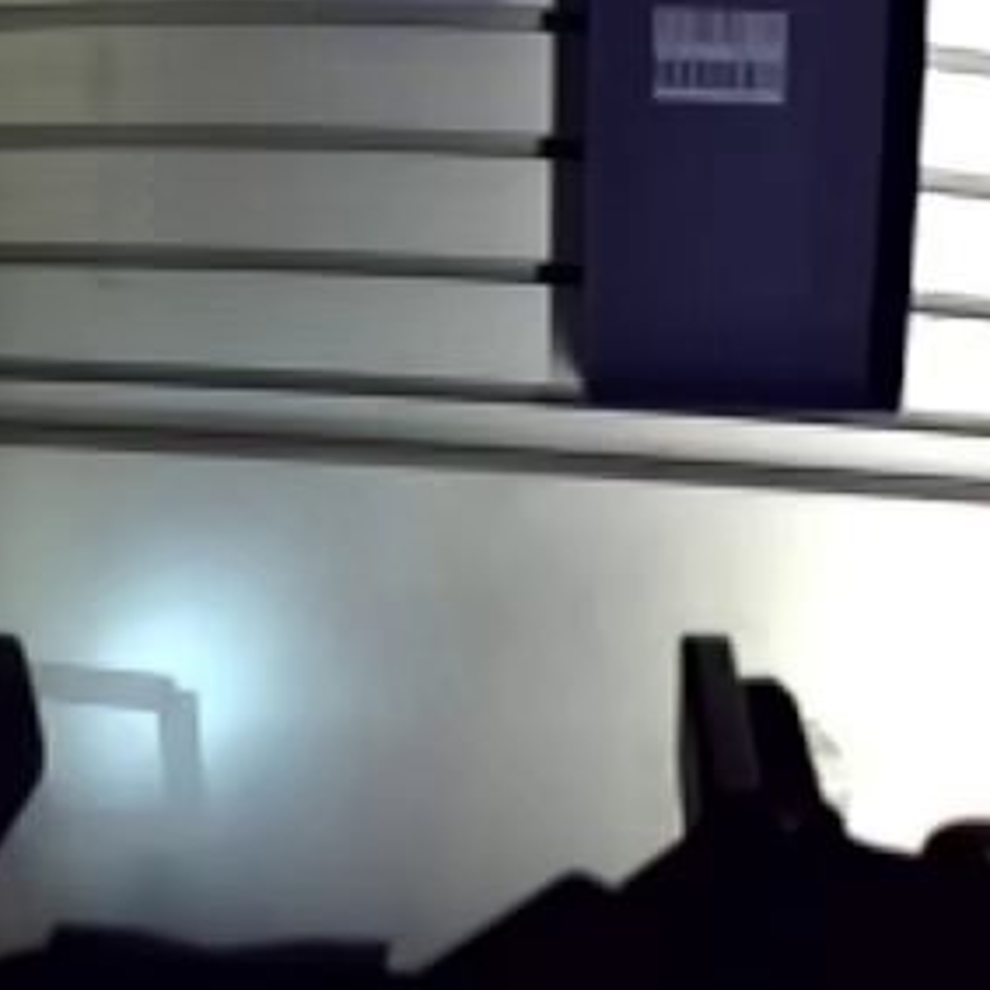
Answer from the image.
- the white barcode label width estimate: 5.0 cm
